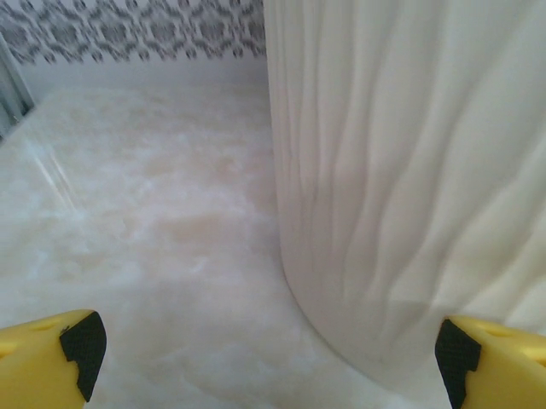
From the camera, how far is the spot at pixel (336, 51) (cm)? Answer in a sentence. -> The range from the camera to the spot at pixel (336, 51) is 8.6 cm.
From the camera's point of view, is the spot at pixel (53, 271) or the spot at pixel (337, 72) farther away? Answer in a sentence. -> For the spot at pixel (337, 72) versus the spot at pixel (53, 271), the deeper object is the spot at pixel (53, 271).
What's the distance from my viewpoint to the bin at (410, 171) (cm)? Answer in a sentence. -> Relative to the camera, the bin at (410, 171) sits at a depth of 8.7 cm.
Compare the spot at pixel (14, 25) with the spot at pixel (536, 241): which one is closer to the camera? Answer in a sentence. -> Comparing the spot at pixel (14, 25) and the spot at pixel (536, 241), the smaller distance from the camera belongs to the spot at pixel (536, 241).
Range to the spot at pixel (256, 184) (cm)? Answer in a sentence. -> The range from the camera to the spot at pixel (256, 184) is 30.0 cm.
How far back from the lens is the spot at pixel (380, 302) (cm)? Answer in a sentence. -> The spot at pixel (380, 302) is at a depth of 13.0 cm.
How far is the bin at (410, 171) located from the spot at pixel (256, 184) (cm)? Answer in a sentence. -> The bin at (410, 171) and the spot at pixel (256, 184) are 21.8 cm apart.
